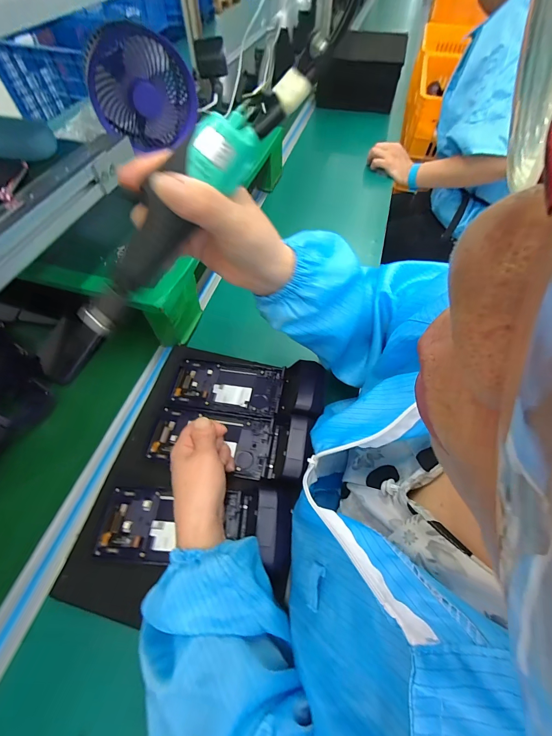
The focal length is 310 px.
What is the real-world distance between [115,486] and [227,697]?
246 mm

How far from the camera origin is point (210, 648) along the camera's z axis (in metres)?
0.238

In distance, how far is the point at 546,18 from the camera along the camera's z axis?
0.214 ft

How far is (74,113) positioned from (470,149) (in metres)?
0.860

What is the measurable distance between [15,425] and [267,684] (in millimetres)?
415

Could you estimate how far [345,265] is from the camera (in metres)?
0.313

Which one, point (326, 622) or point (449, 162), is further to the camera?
point (449, 162)

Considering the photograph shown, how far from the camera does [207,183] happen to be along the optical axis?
211 mm

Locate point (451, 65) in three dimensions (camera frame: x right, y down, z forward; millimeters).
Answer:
(653, -1126, 1143)

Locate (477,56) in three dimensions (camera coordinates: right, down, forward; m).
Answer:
(0.414, -0.638, 0.630)

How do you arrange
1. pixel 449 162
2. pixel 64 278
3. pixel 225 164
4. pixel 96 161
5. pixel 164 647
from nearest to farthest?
pixel 225 164 → pixel 164 647 → pixel 96 161 → pixel 64 278 → pixel 449 162

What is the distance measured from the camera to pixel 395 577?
0.558 ft

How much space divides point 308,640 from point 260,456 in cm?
19.3

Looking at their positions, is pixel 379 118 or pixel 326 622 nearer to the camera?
pixel 326 622

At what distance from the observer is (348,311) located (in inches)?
13.01

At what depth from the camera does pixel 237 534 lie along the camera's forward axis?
14.15 inches

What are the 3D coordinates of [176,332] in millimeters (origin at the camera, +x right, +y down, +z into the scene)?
(-159, -57, 489)

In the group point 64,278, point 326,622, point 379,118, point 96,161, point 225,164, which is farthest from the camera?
point 379,118

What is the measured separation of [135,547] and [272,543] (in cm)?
15.4

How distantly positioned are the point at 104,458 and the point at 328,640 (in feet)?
1.124

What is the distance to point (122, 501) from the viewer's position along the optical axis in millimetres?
375

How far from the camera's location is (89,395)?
488 mm

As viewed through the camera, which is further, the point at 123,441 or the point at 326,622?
the point at 123,441
